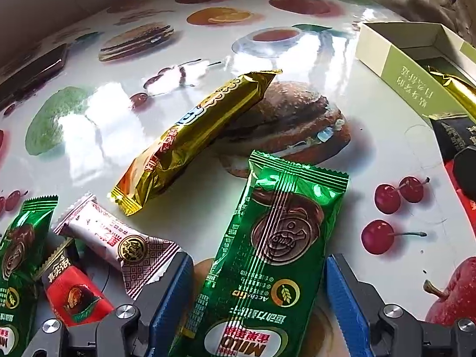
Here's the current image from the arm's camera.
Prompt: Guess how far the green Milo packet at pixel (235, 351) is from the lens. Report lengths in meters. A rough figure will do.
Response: 0.09 m.

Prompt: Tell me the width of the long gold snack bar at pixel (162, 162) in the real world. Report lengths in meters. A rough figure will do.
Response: 0.02 m.

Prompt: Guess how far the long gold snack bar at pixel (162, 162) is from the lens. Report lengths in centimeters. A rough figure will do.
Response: 13 cm.

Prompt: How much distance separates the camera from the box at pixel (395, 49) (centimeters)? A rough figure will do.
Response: 17 cm.

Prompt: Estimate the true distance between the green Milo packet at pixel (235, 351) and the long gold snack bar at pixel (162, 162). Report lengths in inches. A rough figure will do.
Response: 4 in.

